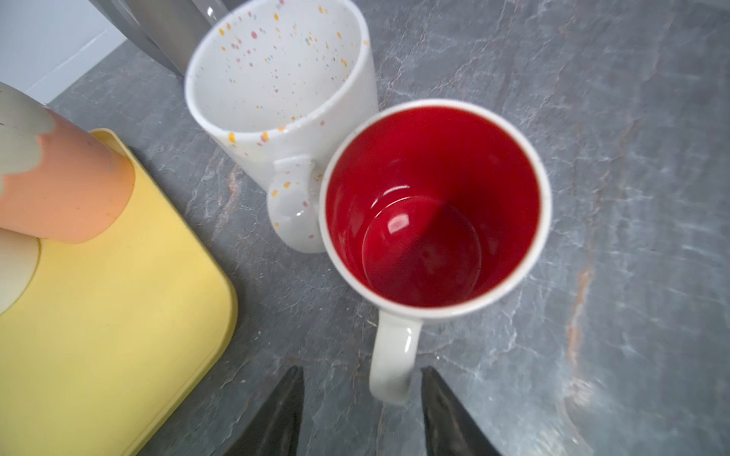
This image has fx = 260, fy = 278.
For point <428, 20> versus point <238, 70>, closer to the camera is point <238, 70>.
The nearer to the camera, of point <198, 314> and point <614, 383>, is point <614, 383>.
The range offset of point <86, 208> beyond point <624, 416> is 7.8 cm.
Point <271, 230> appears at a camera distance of 19.6 cm.
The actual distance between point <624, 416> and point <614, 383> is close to 1.4 cm.
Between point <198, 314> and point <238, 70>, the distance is 15.2 cm.
